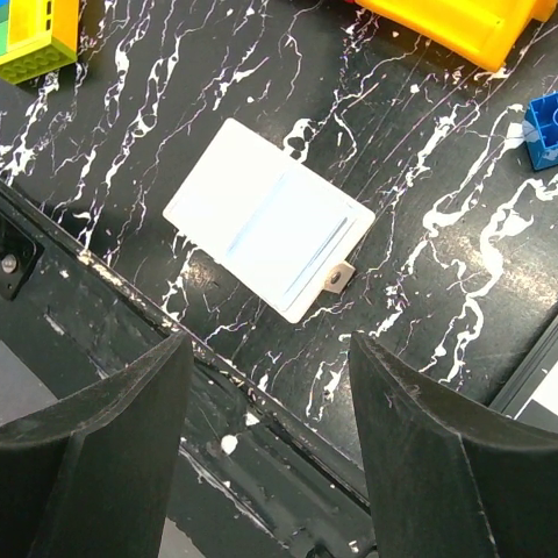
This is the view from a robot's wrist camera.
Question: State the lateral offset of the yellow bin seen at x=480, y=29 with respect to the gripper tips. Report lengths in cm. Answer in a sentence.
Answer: That's 13.0 cm right.

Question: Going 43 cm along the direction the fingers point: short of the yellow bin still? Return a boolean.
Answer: false

